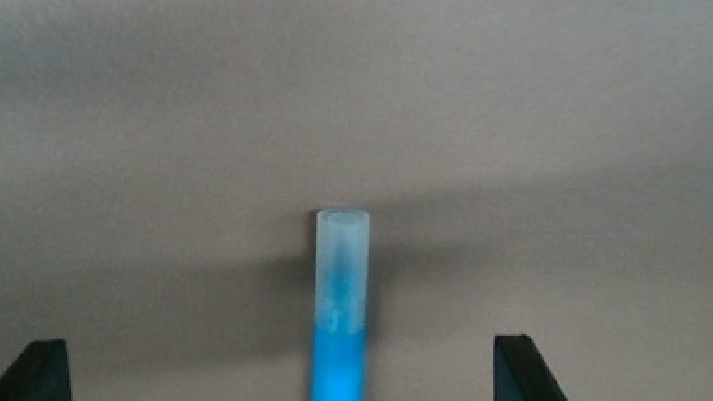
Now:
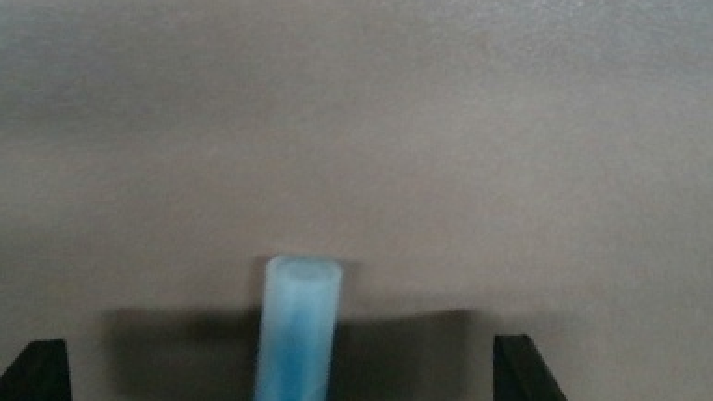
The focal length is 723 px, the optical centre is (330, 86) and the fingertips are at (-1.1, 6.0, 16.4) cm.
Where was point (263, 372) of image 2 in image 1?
[319, 293]
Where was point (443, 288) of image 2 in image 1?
[460, 224]
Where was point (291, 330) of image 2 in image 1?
[336, 261]
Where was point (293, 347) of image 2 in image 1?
[339, 274]
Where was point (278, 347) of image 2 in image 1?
[328, 274]
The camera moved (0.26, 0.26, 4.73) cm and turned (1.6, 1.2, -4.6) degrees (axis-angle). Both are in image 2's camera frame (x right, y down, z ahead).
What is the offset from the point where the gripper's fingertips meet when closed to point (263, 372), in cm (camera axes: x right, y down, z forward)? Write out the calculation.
Same point in image 1: (319, 293)
Lens distortion: small
Without the rotation = (319, 293) rotated by (-1.6, -1.2, 4.6) degrees = (286, 313)
Shift in y = 313 - 372 = -59 px
Pixels from centre = 313 - 86 = 227 px
Depth = (focal length × move down - pixels from centre × move ahead) / shift = (723 × 0.26 - 227 × 4.73) / (-59) = (187.98 - 1073.71) / (-59) = -885.73 / (-59) = 15.0 cm
Right of the camera = (x - centre x) × depth / focal length = (263 - 330) × 15.0 / 723 = -1.4 cm
Down from the camera = (y - centre y) × depth / focal length = (372 - 86) × 15.0 / 723 = 5.9 cm
Offset = (right, down, depth) - fingertips = (-1.4, 5.9, 15.0) - (-1.1, 6.0, 16.4) = (-0.3, -0.1, -1.4) cm
If I closed now, would that point be between the fingertips? yes
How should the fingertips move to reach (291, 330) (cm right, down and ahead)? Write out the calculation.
Same point in image 1: (336, 261)
Lens distortion: small
Without the rotation = (336, 261) rotated by (-1.6, -1.2, 4.6) degrees = (306, 282)
Shift in y = 282 - 330 = -48 px
Pixels from centre = 282 - 86 = 196 px
Depth = (focal length × move down - pixels from centre × move ahead) / shift = (723 × 0.26 - 196 × 4.73) / (-48) = (187.98 - 927.08) / (-48) = -739.1 / (-48) = 15.4 cm
Right of the camera = (x - centre x) × depth / focal length = (291 - 330) × 15.4 / 723 = -0.8 cm
Down from the camera = (y - centre y) × depth / focal length = (330 - 86) × 15.4 / 723 = 5.2 cm
Offset = (right, down, depth) - fingertips = (-0.8, 5.2, 15.4) - (-1.1, 6.0, 16.4) = (0.3, -0.8, -1.0) cm
If I closed now, would that point be between the fingertips? yes
